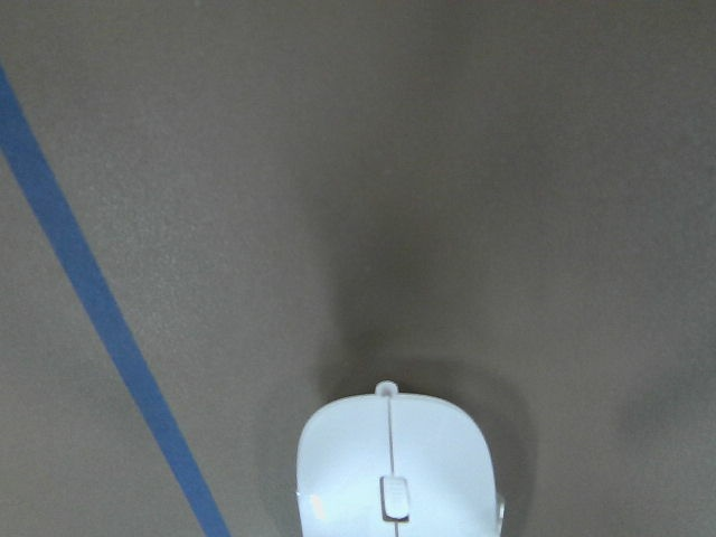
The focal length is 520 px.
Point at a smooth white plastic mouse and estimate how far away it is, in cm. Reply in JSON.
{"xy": [394, 463], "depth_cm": 14.1}
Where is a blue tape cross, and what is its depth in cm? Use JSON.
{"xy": [34, 173], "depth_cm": 12.7}
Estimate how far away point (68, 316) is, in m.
0.15
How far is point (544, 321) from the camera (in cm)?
13.8
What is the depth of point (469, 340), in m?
0.14
